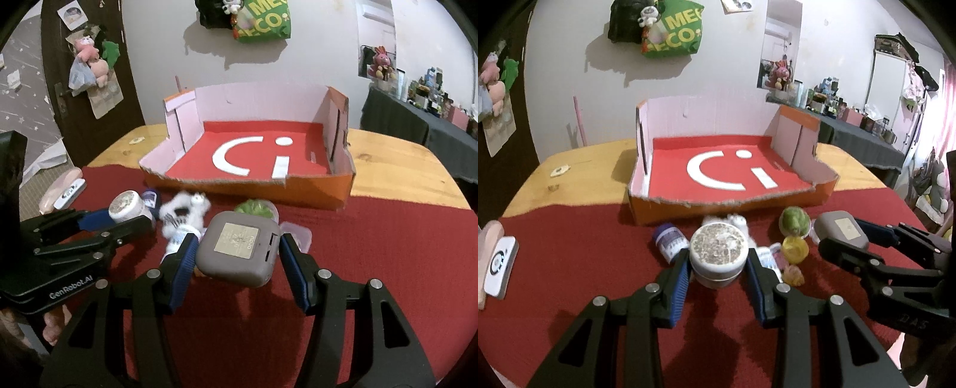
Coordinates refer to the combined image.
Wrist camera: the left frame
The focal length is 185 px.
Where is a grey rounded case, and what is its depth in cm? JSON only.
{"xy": [239, 249], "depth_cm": 10.3}
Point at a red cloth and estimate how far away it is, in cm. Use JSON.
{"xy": [373, 254], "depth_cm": 14.2}
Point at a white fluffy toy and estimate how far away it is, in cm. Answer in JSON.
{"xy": [185, 210], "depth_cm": 20.3}
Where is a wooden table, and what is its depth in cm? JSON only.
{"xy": [389, 161], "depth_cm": 26.7}
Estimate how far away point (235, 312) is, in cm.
12.7
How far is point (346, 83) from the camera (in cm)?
88.4
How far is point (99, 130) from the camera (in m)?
1.033
